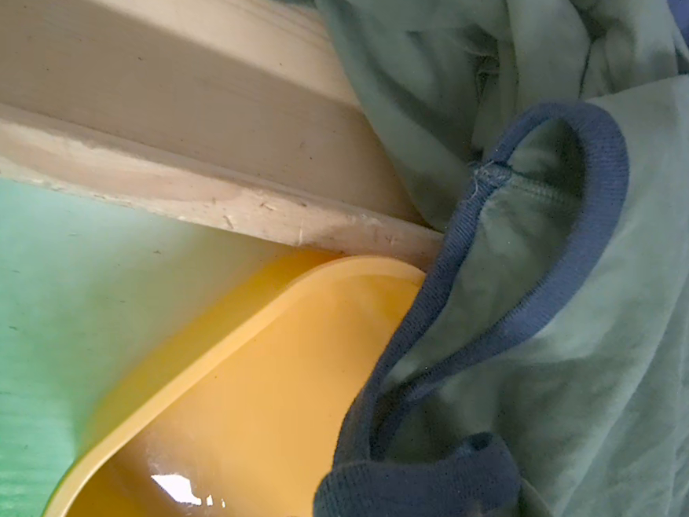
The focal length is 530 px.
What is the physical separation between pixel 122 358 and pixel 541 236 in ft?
0.553

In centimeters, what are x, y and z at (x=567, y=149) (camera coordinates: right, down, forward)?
(7.6, -3.4, 17.2)

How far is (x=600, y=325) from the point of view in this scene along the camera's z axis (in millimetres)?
166

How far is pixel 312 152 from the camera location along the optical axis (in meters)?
0.230

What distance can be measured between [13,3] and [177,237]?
3.53 inches

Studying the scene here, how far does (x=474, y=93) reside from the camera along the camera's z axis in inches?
9.54

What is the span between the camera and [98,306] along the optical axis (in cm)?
21.5

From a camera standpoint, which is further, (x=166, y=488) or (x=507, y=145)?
(x=166, y=488)

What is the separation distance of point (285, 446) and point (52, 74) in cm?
17.5

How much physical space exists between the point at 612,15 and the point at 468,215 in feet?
0.372

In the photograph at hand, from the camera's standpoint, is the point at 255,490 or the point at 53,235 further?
the point at 255,490

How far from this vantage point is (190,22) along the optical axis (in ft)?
0.658

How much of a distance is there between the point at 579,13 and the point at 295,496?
0.249 m

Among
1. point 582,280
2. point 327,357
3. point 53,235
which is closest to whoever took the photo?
point 582,280

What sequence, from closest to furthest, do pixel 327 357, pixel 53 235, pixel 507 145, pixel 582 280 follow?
pixel 582 280 → pixel 507 145 → pixel 53 235 → pixel 327 357

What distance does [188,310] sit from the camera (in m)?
0.228

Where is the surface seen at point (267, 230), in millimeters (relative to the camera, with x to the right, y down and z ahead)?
(-25, -9, 182)

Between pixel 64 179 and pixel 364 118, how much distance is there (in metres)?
0.124

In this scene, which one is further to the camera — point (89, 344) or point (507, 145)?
point (89, 344)

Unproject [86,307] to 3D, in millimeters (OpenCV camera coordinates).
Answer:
(-98, 17, 214)

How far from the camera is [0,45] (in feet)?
0.591

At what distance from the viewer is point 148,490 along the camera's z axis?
23.7 centimetres

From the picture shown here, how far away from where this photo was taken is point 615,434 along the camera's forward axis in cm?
17.7
